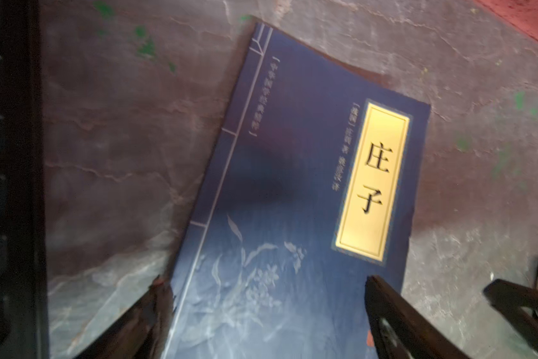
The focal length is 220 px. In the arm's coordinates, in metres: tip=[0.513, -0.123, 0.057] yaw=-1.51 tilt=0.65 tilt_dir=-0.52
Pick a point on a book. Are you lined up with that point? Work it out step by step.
Book: at (302, 215)
Where the gripper would land, going straight down: (249, 264)
Gap right in the picture ≈ 0.033 m
Gap up in the picture ≈ 0.024 m
Picture right, in the arm's axes = (cos(yaw), sin(yaw)) = (cos(-1.51), sin(-1.51)) = (0.061, -0.998)
Picture up, in the arm's axes = (-sin(yaw), cos(yaw)) = (0.998, 0.061)
Move = gap right × picture right + gap up × picture up = 0.033 × (0.061, -0.998) + 0.024 × (0.998, 0.061) = (0.026, -0.031) m
New position = tip + move = (0.513, -0.123) + (0.026, -0.031) = (0.539, -0.154) m
Length of the move = √(0.026² + (-0.031)²) = 0.040 m
Lined up (within 0.02 m)? 0.040 ≥ 0.02, so no
